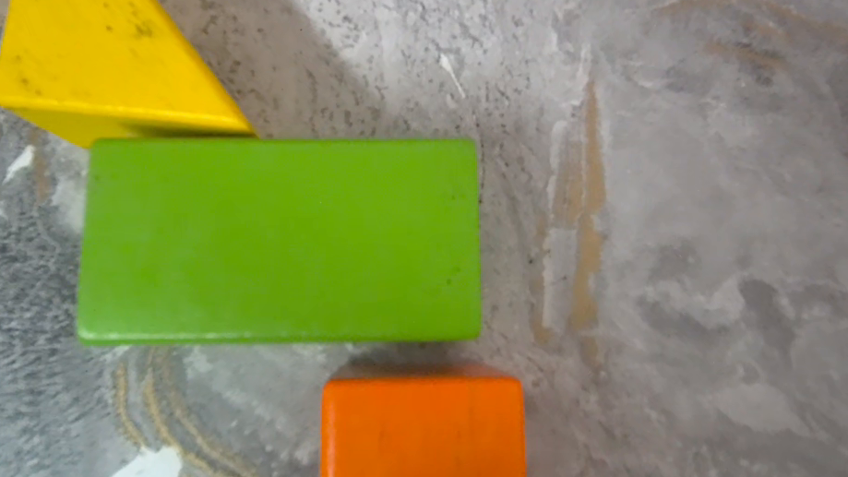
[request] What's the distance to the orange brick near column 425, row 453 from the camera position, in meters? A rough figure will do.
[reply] The camera is 0.08 m from the orange brick near column 425, row 453.
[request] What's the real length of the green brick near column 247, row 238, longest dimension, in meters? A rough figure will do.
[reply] 0.06 m or so.
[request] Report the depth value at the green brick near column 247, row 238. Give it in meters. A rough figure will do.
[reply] Estimated at 0.09 m.
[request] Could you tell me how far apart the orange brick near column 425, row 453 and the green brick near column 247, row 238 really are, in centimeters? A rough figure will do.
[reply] That's roughly 4 cm.
